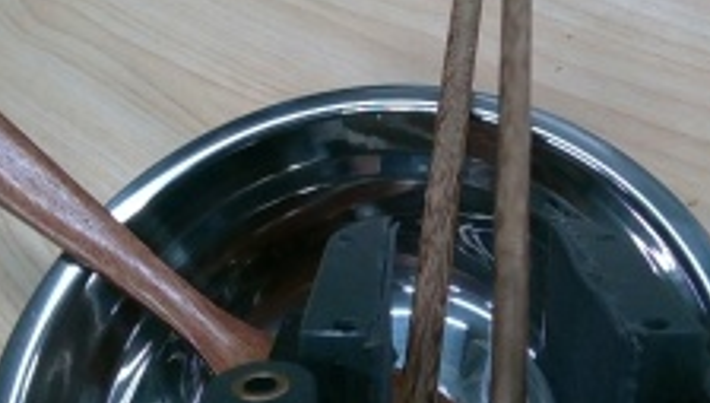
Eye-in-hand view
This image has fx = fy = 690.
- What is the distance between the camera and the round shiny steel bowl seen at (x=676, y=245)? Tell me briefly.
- Roughly 12.2 centimeters from the viewpoint.
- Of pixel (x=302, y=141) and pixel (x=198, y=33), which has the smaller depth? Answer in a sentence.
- The nearer one is pixel (x=302, y=141).
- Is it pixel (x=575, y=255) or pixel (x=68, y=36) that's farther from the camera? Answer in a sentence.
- It's pixel (x=68, y=36).
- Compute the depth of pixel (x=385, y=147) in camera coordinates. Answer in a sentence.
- Pixel (x=385, y=147) sits about 15.7 centimeters away.
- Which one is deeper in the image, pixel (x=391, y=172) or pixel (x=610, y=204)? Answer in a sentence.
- Pixel (x=391, y=172) is farther.
